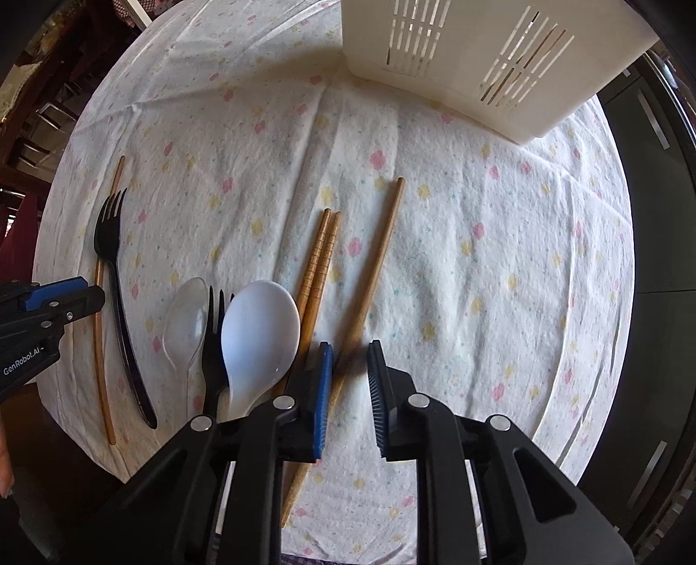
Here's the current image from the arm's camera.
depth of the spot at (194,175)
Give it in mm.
134 millimetres.
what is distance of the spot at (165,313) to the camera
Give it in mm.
132 millimetres.
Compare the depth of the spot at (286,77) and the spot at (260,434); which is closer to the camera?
The spot at (260,434).
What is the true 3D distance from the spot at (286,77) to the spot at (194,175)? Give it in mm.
89 millimetres.
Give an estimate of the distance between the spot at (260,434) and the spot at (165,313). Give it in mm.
111 millimetres.
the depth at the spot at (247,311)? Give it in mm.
115 millimetres.
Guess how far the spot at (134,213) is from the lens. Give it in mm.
135 millimetres.
